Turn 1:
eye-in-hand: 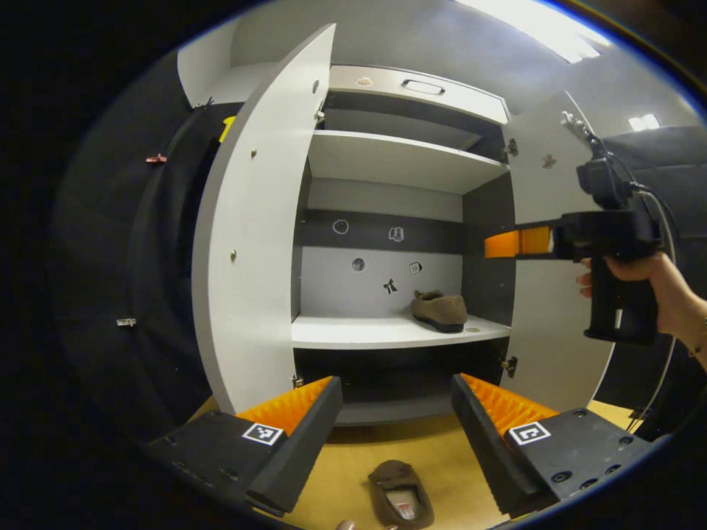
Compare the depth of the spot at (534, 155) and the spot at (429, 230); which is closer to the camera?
the spot at (534, 155)

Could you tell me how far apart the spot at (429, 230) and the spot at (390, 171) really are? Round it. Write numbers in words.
twenty-four centimetres

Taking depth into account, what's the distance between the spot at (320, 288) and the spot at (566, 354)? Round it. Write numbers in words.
sixty-two centimetres

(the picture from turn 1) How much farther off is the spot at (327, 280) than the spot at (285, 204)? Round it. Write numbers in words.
thirty-four centimetres

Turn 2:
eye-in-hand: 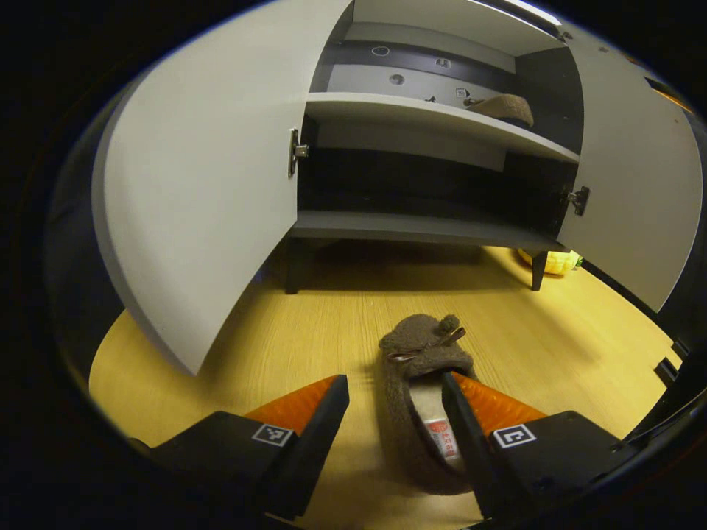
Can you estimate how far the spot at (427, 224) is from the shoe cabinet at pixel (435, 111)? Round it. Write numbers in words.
eighteen centimetres

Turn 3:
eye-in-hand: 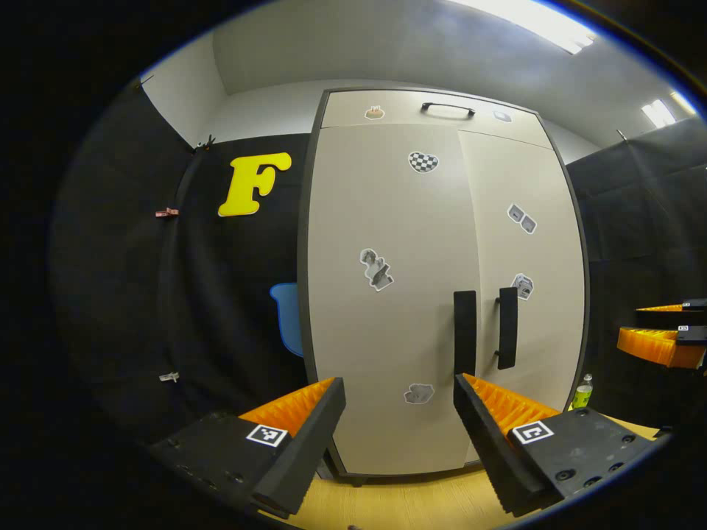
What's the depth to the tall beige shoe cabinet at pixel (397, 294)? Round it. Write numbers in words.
thirty-two centimetres

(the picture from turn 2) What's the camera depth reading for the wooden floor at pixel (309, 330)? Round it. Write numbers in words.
twenty-seven centimetres

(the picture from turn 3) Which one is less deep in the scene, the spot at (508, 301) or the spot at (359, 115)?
the spot at (508, 301)

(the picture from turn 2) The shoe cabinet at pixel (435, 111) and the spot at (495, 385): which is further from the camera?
the shoe cabinet at pixel (435, 111)

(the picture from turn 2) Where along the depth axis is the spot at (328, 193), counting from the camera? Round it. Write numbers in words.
forty-eight centimetres

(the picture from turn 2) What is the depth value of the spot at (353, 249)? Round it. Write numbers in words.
forty-nine centimetres

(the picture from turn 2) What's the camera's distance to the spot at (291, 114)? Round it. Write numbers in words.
nineteen centimetres

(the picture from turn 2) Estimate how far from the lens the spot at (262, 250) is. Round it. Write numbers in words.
nineteen centimetres

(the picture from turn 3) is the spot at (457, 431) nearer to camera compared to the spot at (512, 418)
no

